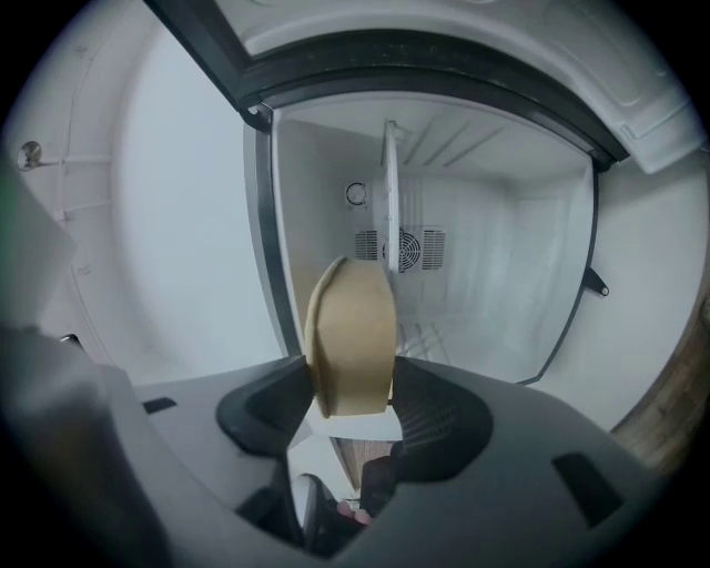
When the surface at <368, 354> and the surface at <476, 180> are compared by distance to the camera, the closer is the surface at <368, 354>.
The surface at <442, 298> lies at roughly 37.9 centimetres from the camera.
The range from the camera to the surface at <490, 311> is 35.0 centimetres.
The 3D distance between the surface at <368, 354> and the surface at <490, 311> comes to 42.6 centimetres.
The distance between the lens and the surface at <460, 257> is 34.0 centimetres.
